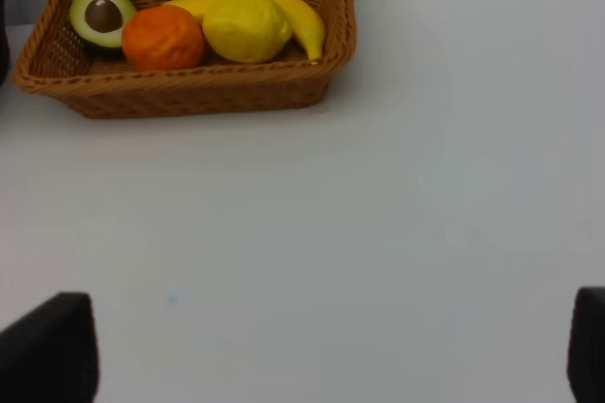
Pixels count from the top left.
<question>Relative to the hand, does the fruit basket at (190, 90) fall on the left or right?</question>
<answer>left</answer>
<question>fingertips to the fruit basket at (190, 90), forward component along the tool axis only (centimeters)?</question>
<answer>around 39.5 centimeters</answer>
